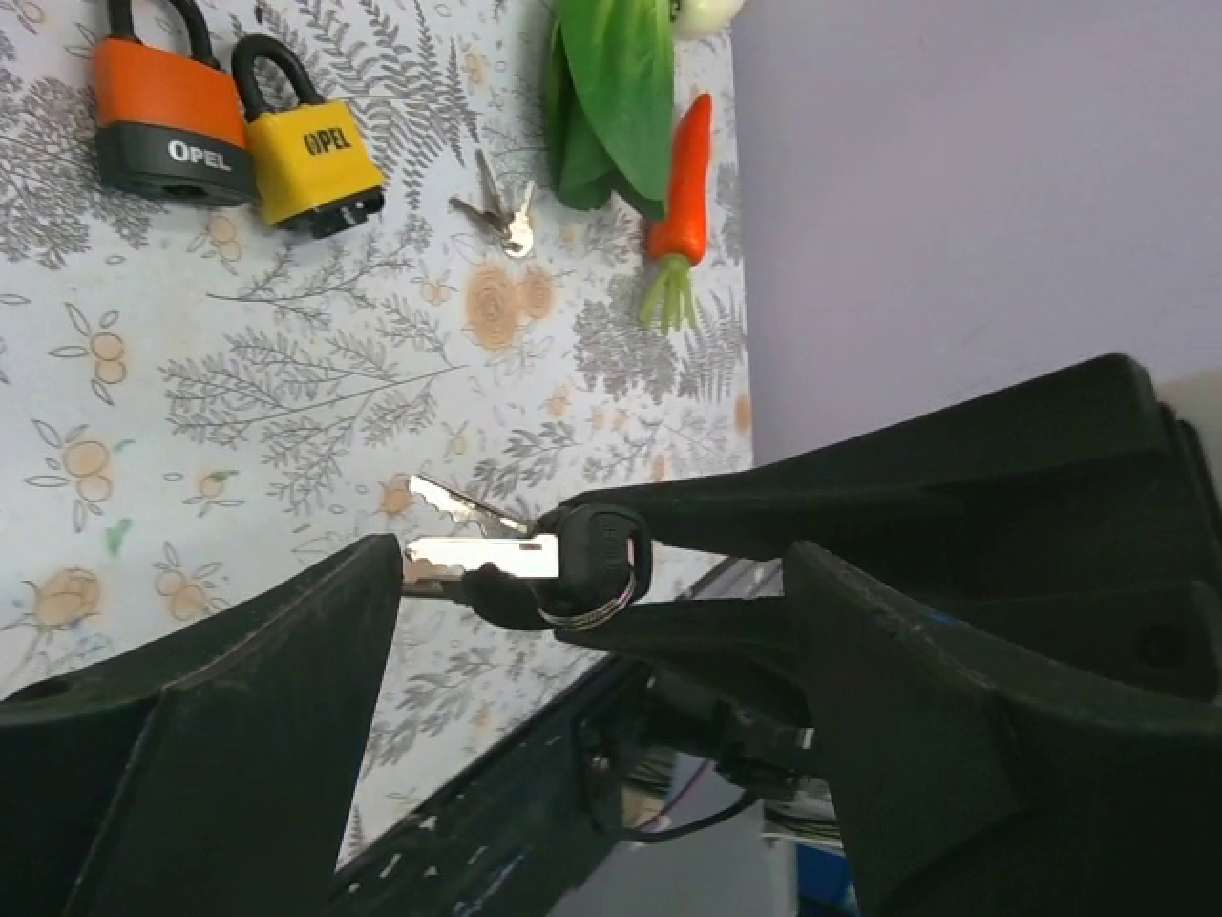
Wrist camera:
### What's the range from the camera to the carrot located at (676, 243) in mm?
517 millimeters

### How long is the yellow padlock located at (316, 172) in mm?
70 millimeters

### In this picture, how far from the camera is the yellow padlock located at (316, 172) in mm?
271 millimeters

